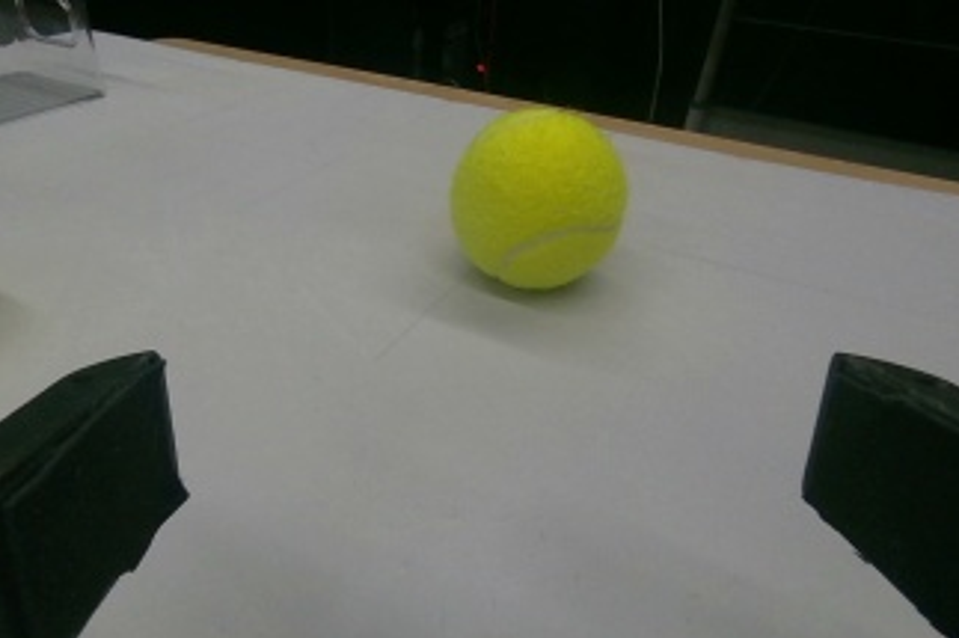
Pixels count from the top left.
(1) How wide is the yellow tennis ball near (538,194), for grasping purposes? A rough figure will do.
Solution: Close to 6 cm.
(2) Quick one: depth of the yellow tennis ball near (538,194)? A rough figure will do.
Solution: 22 cm or so.
